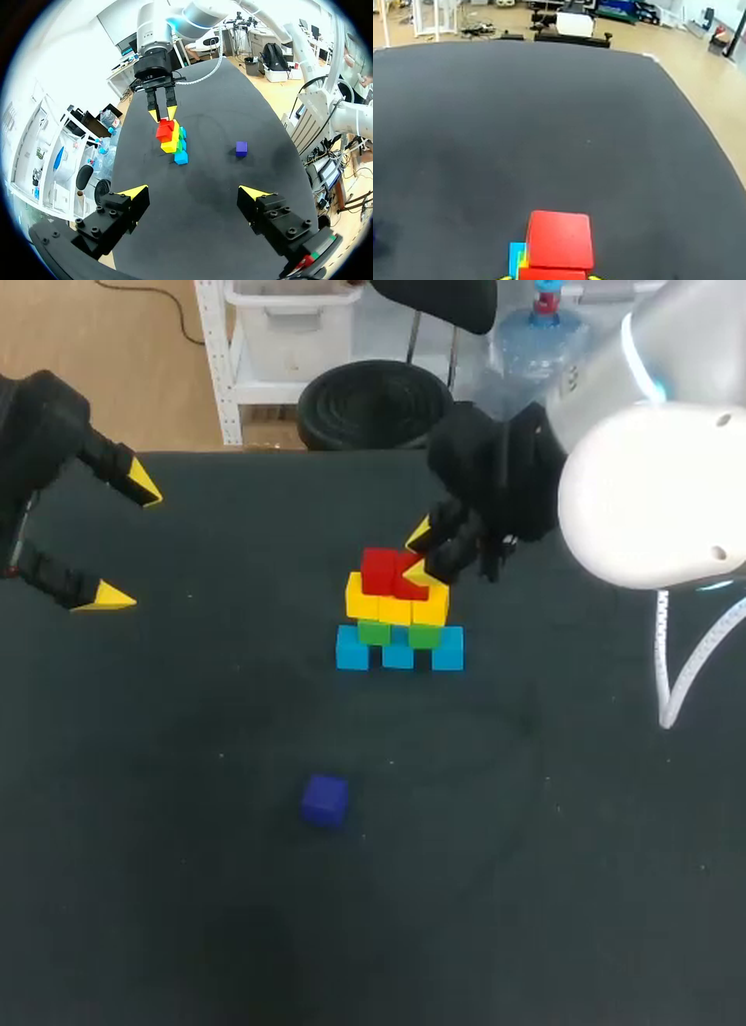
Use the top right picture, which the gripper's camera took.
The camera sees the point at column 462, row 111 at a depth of 37.0 centimetres.
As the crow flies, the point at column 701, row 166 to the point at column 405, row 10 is 444.4 centimetres.
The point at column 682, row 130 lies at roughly 41.2 centimetres from the camera.
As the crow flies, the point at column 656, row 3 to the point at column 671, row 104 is 425.4 centimetres.
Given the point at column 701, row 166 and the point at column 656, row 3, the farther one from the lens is the point at column 656, row 3.
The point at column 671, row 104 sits 46.7 centimetres from the camera.
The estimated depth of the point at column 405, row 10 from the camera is 335.3 centimetres.
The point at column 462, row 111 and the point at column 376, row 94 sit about 18.0 centimetres from each other.
